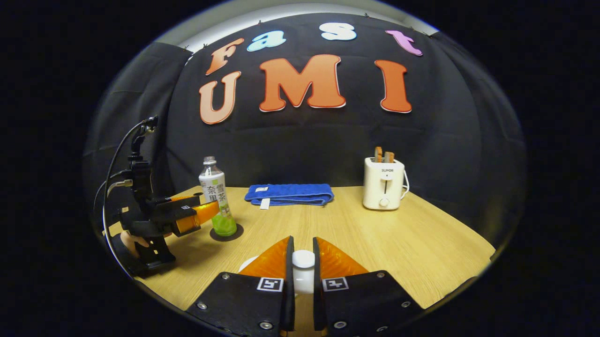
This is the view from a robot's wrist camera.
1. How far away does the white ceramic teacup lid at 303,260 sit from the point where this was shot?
about 4.1 inches
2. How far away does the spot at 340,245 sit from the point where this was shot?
about 11.0 inches
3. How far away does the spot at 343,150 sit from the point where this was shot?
about 24.7 inches
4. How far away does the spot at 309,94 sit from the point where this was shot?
about 22.6 inches
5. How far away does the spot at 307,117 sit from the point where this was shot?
about 24.0 inches
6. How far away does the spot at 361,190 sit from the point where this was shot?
about 24.9 inches
